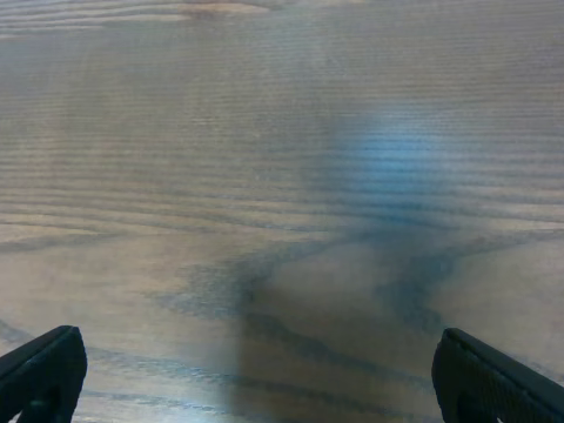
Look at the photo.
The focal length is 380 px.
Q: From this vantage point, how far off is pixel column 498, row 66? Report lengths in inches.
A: approx. 9.7 inches
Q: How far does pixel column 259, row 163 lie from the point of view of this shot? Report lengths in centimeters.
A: approx. 23.3 centimeters
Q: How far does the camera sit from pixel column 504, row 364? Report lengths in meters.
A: approx. 0.075 meters
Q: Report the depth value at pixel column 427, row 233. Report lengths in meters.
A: approx. 0.206 meters
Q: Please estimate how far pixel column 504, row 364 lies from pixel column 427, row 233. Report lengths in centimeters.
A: approx. 13.6 centimeters
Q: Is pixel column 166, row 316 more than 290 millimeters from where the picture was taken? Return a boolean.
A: false
